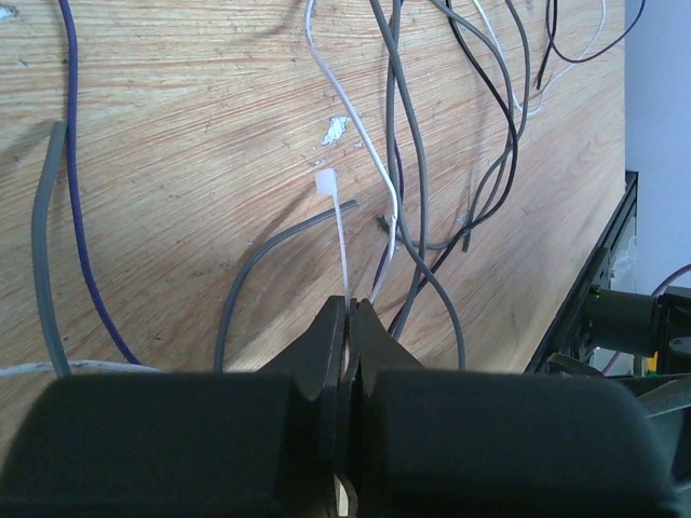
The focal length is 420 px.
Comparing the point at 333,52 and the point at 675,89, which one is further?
the point at 675,89

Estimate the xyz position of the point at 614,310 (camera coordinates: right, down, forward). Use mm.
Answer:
(272, 50, 423)

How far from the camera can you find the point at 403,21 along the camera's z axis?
0.19 meters

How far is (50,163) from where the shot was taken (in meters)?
0.10

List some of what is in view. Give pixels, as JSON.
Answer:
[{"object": "thin white zip tie", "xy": [341, 244]}]

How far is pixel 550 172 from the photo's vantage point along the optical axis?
35.5 cm

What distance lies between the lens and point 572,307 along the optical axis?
0.43 m

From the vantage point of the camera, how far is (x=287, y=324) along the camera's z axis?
0.523ft

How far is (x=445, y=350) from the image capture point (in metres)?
0.25

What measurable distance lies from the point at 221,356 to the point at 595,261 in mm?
473

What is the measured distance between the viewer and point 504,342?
1.044ft

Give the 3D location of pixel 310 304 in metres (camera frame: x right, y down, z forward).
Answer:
(-0.014, 0.018, 0.167)

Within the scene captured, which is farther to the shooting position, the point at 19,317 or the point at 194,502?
the point at 19,317

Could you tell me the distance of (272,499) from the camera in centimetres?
3.2

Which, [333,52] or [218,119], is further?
[333,52]

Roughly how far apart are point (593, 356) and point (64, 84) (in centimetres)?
52.7

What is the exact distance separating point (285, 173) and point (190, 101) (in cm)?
4.0

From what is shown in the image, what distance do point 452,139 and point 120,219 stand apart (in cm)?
18.0
